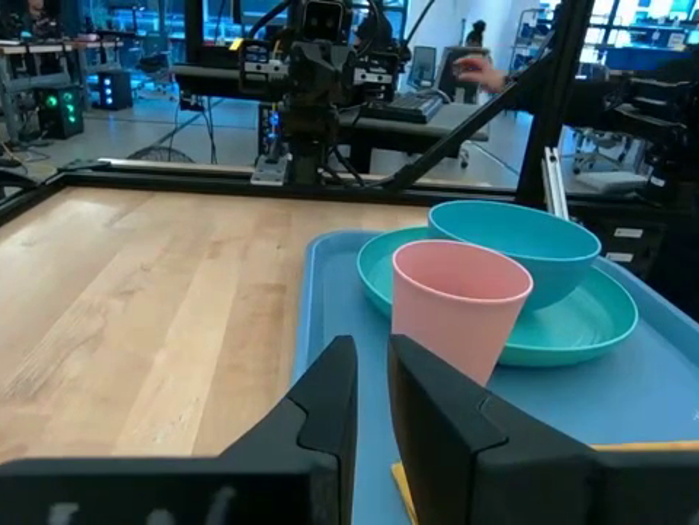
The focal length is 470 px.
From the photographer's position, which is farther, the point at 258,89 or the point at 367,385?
the point at 258,89

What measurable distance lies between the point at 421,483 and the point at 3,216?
681mm

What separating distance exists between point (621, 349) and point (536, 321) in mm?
75

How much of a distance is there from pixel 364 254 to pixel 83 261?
0.312 m

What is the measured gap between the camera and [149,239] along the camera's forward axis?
0.575m

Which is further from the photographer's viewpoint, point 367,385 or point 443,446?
point 367,385

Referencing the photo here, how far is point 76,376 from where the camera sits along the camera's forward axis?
34.4 centimetres

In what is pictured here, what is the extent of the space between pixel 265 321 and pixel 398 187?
0.444 meters

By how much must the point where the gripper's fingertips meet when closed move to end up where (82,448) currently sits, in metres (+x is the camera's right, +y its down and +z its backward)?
(-0.175, 0.099, -0.180)

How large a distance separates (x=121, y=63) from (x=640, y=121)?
5.044m

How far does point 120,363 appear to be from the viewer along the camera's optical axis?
0.363m

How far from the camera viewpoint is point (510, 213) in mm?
521

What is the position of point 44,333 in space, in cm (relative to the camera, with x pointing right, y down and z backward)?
(-26.1, 6.0, -38.5)

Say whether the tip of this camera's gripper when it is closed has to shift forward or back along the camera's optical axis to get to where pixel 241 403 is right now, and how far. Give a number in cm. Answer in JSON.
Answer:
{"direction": "forward", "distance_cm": 23.1}

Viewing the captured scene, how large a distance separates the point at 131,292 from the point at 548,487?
0.479 metres

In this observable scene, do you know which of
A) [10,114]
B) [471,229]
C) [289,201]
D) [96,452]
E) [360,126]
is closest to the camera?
[96,452]

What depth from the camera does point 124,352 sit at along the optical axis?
1.233 ft

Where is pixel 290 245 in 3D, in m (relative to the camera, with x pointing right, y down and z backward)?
(-0.076, -0.021, -0.598)

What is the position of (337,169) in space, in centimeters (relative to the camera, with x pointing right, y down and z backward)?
(-2.3, -15.9, -81.4)

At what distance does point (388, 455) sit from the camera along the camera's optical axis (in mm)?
311

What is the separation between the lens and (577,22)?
708 mm

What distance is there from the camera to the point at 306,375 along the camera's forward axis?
0.269 ft

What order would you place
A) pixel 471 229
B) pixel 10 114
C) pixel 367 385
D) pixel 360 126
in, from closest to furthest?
pixel 367 385 < pixel 471 229 < pixel 360 126 < pixel 10 114

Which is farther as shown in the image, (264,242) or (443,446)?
(264,242)

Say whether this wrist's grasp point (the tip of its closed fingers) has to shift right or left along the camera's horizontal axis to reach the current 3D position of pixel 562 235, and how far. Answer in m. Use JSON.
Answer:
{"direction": "right", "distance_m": 0.210}

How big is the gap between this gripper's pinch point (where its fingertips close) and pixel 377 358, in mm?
299

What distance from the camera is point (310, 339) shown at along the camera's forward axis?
386 millimetres
